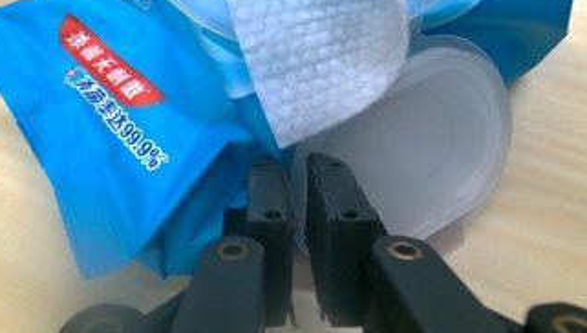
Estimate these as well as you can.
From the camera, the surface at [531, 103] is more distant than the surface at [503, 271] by 37 mm.
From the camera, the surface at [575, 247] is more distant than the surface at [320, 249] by 62 mm.
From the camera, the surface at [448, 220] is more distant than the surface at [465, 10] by 22 mm.
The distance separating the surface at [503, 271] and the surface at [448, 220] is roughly 26 mm.
